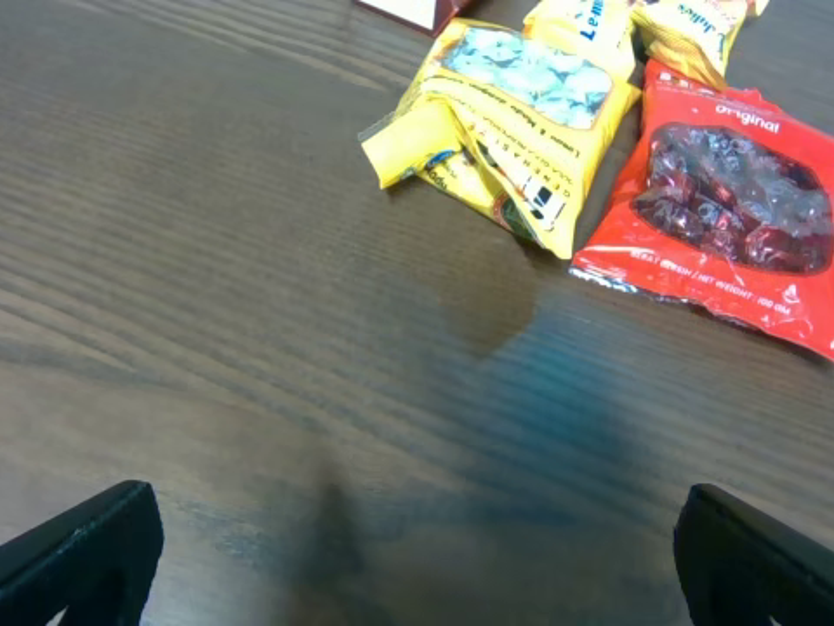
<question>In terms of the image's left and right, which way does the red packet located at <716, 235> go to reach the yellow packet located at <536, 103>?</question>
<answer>left</answer>
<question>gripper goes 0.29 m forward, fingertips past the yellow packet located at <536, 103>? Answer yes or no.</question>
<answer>yes</answer>
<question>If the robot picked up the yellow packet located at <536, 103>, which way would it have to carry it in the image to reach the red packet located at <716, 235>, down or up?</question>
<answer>down</answer>
